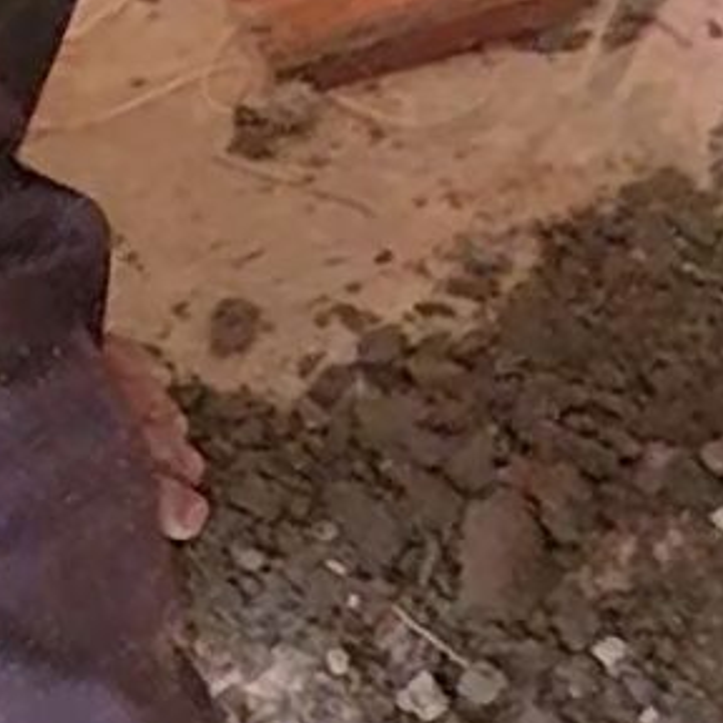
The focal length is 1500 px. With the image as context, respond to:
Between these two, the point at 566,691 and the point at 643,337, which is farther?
the point at 643,337

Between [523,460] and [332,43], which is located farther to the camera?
[332,43]

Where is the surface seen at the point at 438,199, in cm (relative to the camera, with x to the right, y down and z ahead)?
(2.9, -6.3, 61.0)

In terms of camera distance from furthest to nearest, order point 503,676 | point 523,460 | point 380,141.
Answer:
point 380,141
point 523,460
point 503,676

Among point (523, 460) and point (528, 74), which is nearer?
point (523, 460)

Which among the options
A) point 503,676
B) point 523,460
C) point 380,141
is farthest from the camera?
point 380,141

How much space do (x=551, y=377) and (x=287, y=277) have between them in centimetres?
10.9

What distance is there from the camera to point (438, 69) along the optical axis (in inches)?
25.52

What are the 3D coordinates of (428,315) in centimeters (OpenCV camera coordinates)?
(2.4, -1.7, 57.0)

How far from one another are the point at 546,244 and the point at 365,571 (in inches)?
6.53

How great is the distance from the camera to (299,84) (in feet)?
2.10

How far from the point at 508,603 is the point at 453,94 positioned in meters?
0.24

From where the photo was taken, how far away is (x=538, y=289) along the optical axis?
578 mm

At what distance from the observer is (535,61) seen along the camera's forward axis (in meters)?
0.65

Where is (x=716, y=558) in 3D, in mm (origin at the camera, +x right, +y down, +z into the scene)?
(118, 66, 514)

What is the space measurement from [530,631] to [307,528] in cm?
8.0

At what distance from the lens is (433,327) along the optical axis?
56.5 centimetres

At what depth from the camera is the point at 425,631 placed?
0.48 meters

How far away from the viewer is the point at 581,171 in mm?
622

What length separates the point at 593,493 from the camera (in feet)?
1.70

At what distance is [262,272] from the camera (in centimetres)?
58.6

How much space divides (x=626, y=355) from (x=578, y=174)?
0.317ft

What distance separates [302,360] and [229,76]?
0.15m
